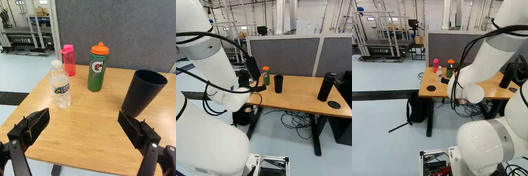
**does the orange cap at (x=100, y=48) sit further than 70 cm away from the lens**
no

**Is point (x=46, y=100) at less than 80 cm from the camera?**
yes

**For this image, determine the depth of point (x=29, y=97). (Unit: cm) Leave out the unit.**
38.5

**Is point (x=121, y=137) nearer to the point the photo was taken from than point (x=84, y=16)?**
yes

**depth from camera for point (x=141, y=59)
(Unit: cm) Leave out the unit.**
64.7

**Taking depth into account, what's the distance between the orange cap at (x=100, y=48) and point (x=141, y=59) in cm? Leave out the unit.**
46.4

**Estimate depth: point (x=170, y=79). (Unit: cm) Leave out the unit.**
59.2

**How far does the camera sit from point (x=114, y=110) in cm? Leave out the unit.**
36.7

